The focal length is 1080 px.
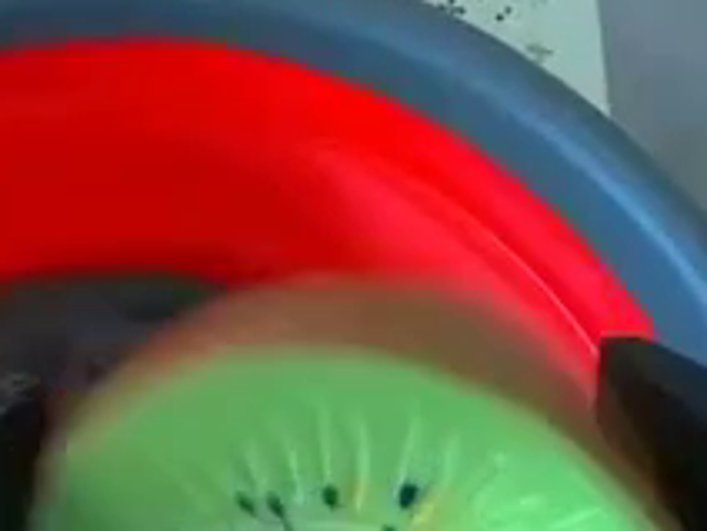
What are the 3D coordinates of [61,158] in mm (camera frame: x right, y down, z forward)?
(-49, -18, 178)

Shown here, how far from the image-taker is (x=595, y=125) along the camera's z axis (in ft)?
0.56

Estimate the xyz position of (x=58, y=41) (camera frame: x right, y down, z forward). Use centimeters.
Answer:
(-4.6, -3.5, 16.3)

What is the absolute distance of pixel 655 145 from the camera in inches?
62.79

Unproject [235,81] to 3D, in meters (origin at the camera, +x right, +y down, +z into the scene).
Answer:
(-0.020, -0.030, 0.177)

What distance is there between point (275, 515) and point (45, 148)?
0.12m

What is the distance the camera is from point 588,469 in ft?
0.25

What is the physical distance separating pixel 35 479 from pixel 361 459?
0.03 metres

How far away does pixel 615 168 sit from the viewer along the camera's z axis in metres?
0.17

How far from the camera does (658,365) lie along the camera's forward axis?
0.329ft

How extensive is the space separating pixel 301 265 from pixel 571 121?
56 mm

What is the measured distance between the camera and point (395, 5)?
0.563 feet

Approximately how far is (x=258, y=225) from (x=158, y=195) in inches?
0.75

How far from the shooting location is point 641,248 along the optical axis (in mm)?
172

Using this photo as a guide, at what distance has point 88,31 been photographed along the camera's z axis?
164mm

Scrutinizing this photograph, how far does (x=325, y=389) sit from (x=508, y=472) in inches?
0.53

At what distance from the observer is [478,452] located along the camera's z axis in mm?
74
